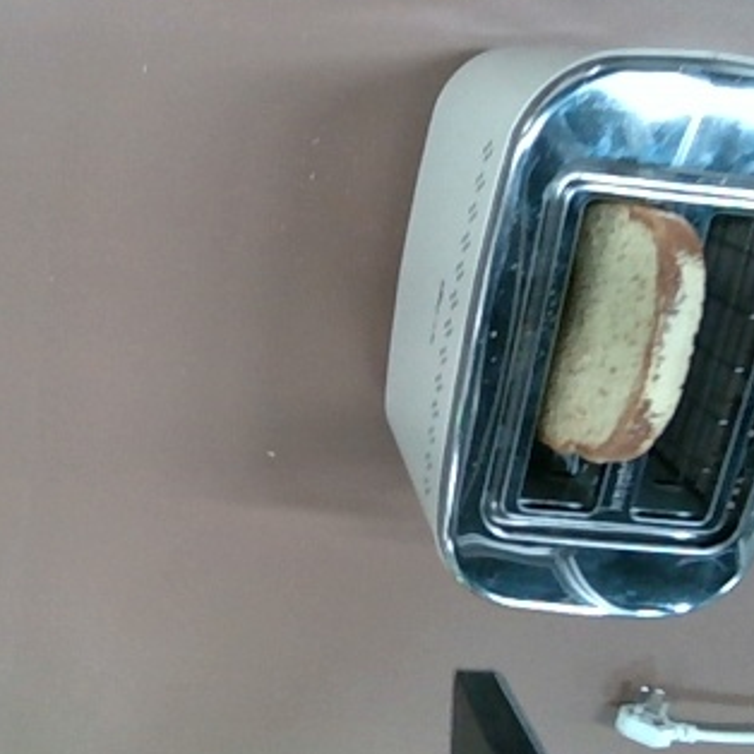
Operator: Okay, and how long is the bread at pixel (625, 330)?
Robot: 10.2 centimeters or so.
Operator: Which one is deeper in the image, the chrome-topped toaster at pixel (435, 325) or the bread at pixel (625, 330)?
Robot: It's the chrome-topped toaster.
